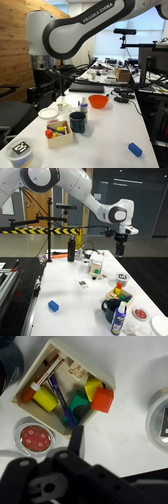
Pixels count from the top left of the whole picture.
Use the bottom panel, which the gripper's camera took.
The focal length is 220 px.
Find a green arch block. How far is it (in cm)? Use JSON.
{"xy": [79, 400], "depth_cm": 40.8}
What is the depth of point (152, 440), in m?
0.386
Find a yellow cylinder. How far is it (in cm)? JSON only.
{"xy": [45, 399], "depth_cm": 41.4}
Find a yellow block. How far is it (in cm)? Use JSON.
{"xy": [92, 385], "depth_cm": 37.0}
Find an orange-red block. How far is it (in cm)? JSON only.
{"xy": [102, 400], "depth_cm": 34.7}
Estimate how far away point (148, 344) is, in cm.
39.7
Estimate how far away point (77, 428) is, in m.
0.148
